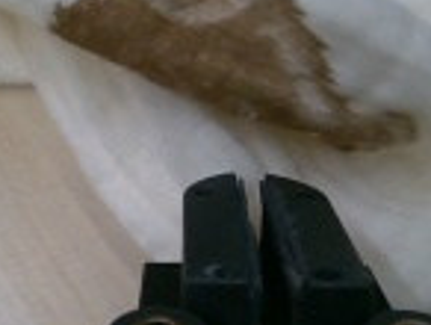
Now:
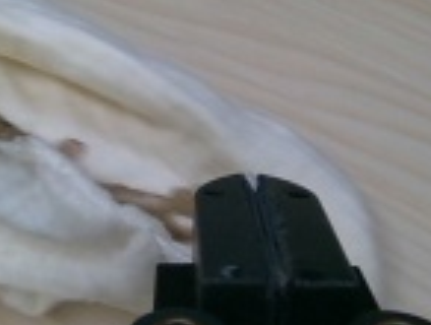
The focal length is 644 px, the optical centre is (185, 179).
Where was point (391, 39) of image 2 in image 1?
out of view
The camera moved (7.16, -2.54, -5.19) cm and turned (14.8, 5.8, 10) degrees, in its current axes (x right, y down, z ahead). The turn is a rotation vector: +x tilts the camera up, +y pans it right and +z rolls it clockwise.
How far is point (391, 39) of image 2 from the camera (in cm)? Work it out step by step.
Match in image 1: out of view, so can't triangulate
Estimated depth ≈ 25.2 cm
